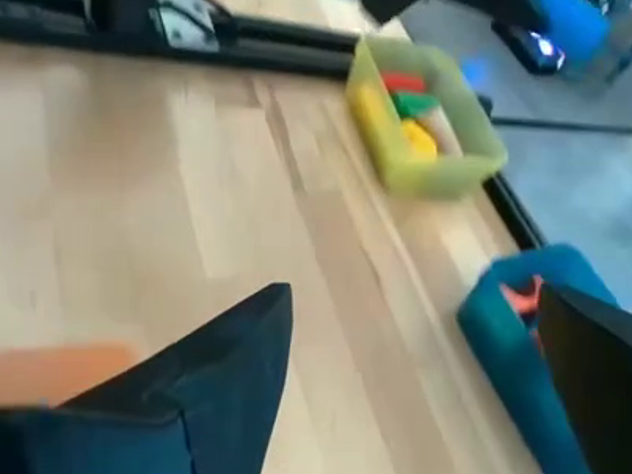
How far does the yellow bin at (424, 115) lie from the point of view of this shot in m? Tell me briefly.
=> The camera sees the yellow bin at (424, 115) at a depth of 0.565 metres.
Distance of pixel (513, 167) from the lens in m? Tell me briefly.
=> The depth of pixel (513, 167) is 2.203 metres.
Estimate the extra distance from the camera to pixel (385, 314) compared with pixel (325, 430). (in m) Tell me briefly.
=> Seen from the camera, pixel (385, 314) lies further off than pixel (325, 430) by about 0.074 metres.
